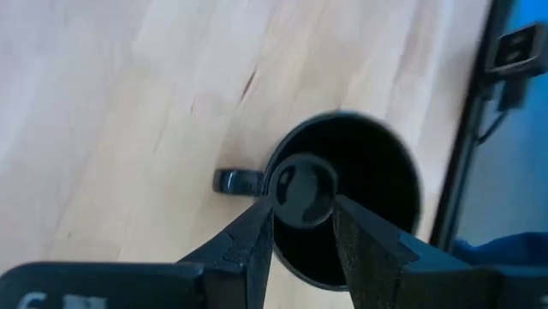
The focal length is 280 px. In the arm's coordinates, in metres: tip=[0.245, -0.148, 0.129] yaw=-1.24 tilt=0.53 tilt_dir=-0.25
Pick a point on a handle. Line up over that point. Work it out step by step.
Handle: at (235, 181)
Spot straight below the gripper: (240, 192)
Offset right in the picture ≈ -0.014 m
Offset up in the picture ≈ 0.010 m
Picture right, in the arm's axes = (cos(yaw), sin(yaw)) = (cos(-1.24), sin(-1.24)) = (0.325, -0.946)
Picture up, in the arm's axes = (-sin(yaw), cos(yaw)) = (0.946, 0.325)
Move = offset right × picture right + offset up × picture up = -0.014 × (0.325, -0.946) + 0.010 × (0.946, 0.325) = (0.005, 0.016) m
Target = tip + move = (0.245, -0.148) + (0.005, 0.016) = (0.250, -0.132) m
Length of the move = √(0.005² + 0.016²) = 0.017 m
Lined up to begin with (within 0.02 m)? 0.017 < 0.02, so yes
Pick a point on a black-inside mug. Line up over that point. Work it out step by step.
Black-inside mug: at (339, 136)
Spot straight below the gripper: (240, 192)
Offset right in the picture ≈ 0.068 m
Offset up in the picture ≈ 0.044 m
Picture right, in the arm's axes = (cos(yaw), sin(yaw)) = (cos(-1.24), sin(-1.24)) = (0.325, -0.946)
Picture up, in the arm's axes = (-sin(yaw), cos(yaw)) = (0.946, 0.325)
Move = offset right × picture right + offset up × picture up = 0.068 × (0.325, -0.946) + 0.044 × (0.946, 0.325) = (0.064, -0.050) m
Target = tip + move = (0.245, -0.148) + (0.064, -0.050) = (0.309, -0.198) m
Length of the move = √(0.064² + (-0.050)²) = 0.081 m
Lined up to begin with (within 0.02 m)? 0.081 ≥ 0.02, so no
